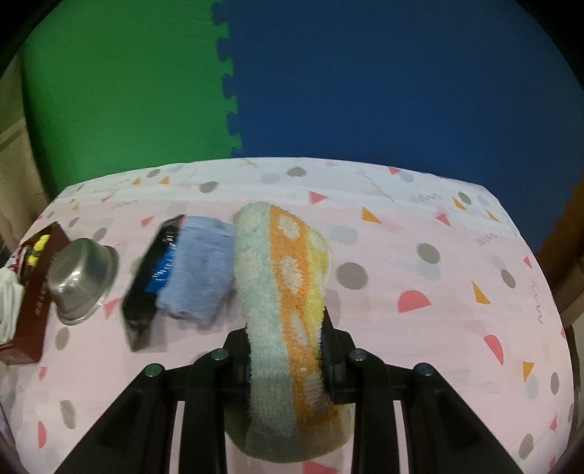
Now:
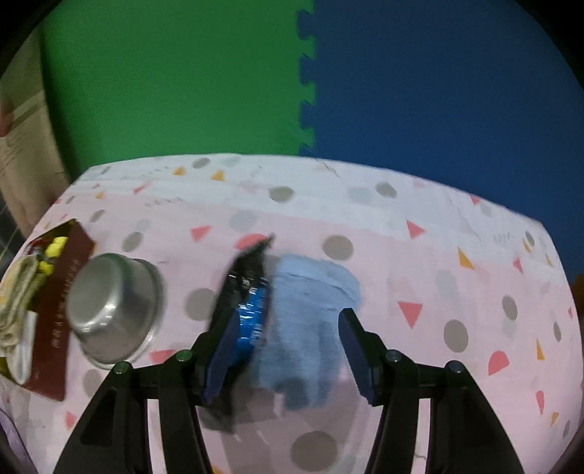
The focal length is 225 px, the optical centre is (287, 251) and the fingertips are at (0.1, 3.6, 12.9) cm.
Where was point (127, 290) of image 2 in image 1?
[90, 260]
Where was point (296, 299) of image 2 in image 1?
[190, 241]
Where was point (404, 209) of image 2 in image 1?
[310, 183]
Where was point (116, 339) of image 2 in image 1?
[81, 296]
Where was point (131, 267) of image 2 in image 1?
[96, 246]
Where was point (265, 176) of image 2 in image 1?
[200, 176]
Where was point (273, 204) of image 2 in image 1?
[201, 194]
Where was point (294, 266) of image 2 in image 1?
[192, 222]
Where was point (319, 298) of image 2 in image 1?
[209, 242]
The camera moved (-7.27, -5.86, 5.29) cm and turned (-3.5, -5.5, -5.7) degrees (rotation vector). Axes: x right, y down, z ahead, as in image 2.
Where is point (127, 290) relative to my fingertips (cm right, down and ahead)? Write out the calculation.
Match in image 1: (90, 260)
Lens distortion: too large to triangulate
Depth by eye ≈ 15.3 cm
Right of the camera ≈ -13.6 cm
Down from the camera ≈ 3.3 cm
From the fingertips = (right, down, depth) - fingertips = (-13.6, 3.3, 15.3) - (0.1, 3.6, 12.9) = (-13.7, -0.3, 2.4) cm
Would the fingertips close on that exact spot? no
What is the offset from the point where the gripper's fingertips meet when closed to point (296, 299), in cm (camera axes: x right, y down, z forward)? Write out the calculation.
Match in image 1: (190, 241)
Lens distortion: too large to triangulate
Depth by eye ≈ 14.2 cm
Right of the camera = (x - centre x) · depth / focal length = (296 - 287) · 14.2 / 225 = 0.6 cm
Down from the camera = (y - centre y) · depth / focal length = (299 - 251) · 14.2 / 225 = 3.0 cm
From the fingertips = (right, down, depth) - fingertips = (0.6, 3.0, 14.2) - (0.1, 3.6, 12.9) = (0.5, -0.6, 1.3) cm
Would the fingertips close on that exact spot? maybe
